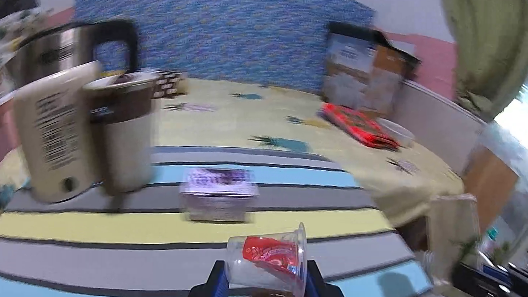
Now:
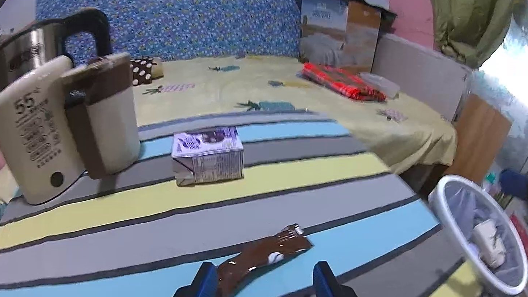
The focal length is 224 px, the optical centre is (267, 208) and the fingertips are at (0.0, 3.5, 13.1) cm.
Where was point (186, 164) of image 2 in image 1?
[197, 201]
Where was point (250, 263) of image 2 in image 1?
out of view
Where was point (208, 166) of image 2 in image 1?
[219, 207]
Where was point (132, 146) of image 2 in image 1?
[146, 169]
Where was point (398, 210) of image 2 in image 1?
[392, 270]
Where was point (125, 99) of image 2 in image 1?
[145, 123]
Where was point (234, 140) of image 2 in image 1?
[246, 185]
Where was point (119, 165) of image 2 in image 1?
[132, 185]
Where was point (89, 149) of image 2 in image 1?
[104, 164]
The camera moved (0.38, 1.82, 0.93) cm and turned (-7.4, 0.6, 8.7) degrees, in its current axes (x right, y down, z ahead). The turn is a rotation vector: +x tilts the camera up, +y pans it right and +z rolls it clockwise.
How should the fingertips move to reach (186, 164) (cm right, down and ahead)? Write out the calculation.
Match in image 1: (197, 201)
Lens distortion: too large to triangulate
Estimated depth ≈ 20.0 cm
Right of the camera ≈ -7.7 cm
Down from the camera ≈ -4.2 cm
From the fingertips = (right, down, depth) - fingertips = (-7.7, -4.2, 20.0) - (0.0, 3.5, 13.1) = (-7.7, -7.7, 6.9) cm
Between the fingers? no
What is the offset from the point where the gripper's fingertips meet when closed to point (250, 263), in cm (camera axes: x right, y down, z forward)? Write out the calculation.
Match in image 1: out of view, so can't triangulate
Estimated depth ≈ 15.5 cm
Right of the camera = (x - centre x) * depth / focal length = (250 - 267) * 15.5 / 224 = -1.2 cm
Down from the camera = (y - centre y) * depth / focal length = (263 - 208) * 15.5 / 224 = 3.8 cm
From the fingertips = (right, down, depth) - fingertips = (-1.2, 3.8, 15.5) - (0.0, 3.5, 13.1) = (-1.2, 0.3, 2.4) cm
Between the fingers? no
